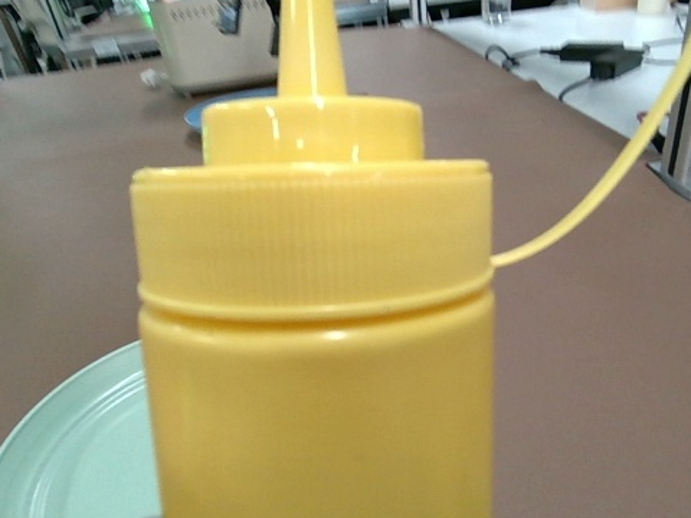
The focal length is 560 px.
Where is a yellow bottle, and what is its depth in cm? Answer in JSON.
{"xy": [317, 317], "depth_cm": 7.2}
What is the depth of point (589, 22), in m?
1.378
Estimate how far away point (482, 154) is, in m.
0.683
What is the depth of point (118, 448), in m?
0.329
